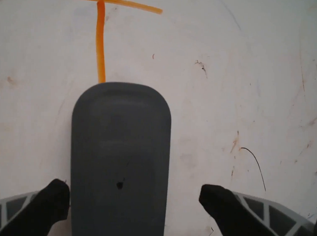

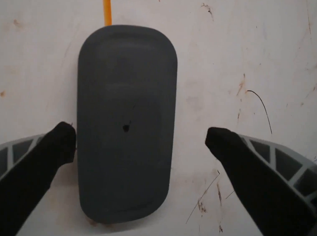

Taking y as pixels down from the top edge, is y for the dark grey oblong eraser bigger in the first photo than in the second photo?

Yes.

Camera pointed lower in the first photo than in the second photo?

No.

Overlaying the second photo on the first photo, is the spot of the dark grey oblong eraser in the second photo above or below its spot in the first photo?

Above.

